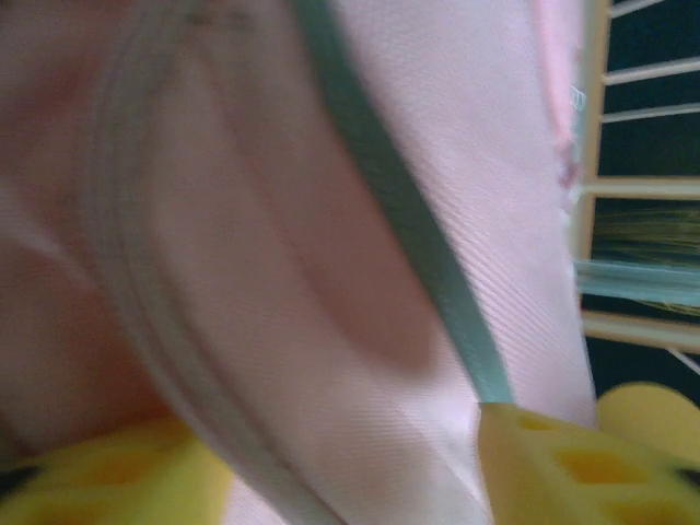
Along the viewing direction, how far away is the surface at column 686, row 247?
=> ~627 millimeters
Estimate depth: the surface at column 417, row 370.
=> ~106 millimeters
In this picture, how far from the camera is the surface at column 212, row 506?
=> ~82 millimeters
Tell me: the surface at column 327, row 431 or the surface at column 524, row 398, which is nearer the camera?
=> The surface at column 327, row 431
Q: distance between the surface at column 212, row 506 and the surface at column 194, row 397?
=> ~24 millimeters
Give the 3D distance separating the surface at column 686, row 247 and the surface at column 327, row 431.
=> ~736 millimeters
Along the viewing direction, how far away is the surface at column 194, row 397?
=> ~75 millimeters
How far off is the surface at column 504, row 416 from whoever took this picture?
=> ~82 millimeters
